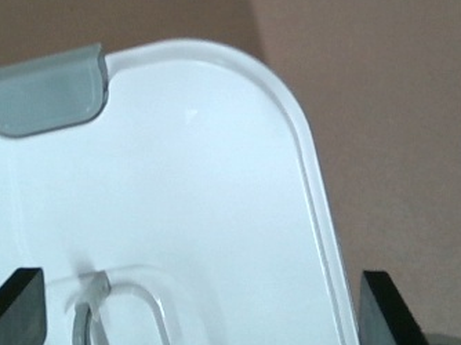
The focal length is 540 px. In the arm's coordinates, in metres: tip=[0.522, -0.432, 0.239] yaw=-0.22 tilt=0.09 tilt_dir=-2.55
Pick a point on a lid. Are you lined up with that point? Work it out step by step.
Lid: at (171, 215)
Where the gripper would land: (226, 199)
Gap right in the picture ~ -0.027 m
Gap up in the picture ~ -0.008 m
Picture right, in the arm's axes = (cos(yaw), sin(yaw)) = (cos(-0.22), sin(-0.22)) = (0.976, -0.218)
Picture up, in the arm's axes = (-sin(yaw), cos(yaw)) = (0.218, 0.976)
Move = gap right * picture right + gap up * picture up = -0.027 * (0.976, -0.218) + (-0.008) * (0.218, 0.976) = (-0.028, -0.002) m
New position = tip + move = (0.522, -0.432) + (-0.028, -0.002) = (0.494, -0.434) m
Length of the move = sqrt((-0.028)**2 + (-0.002)**2) = 0.028 m
Lined up (within 0.02 m)? 0.028 >= 0.02, so no
